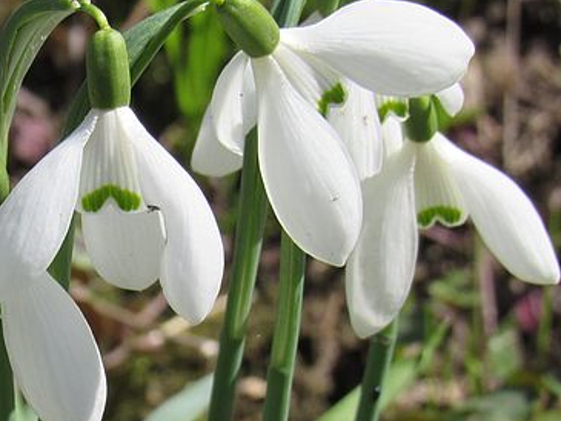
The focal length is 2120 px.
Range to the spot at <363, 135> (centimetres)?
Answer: About 25.8 centimetres.
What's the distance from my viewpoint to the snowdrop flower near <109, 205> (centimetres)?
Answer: About 24.1 centimetres.
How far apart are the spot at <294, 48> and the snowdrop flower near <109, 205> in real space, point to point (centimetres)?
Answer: About 2.7 centimetres.
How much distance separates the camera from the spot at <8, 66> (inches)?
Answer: About 9.6 inches.
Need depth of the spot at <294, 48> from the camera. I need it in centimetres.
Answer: About 24.1 centimetres.
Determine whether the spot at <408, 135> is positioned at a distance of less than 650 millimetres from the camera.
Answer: Yes.
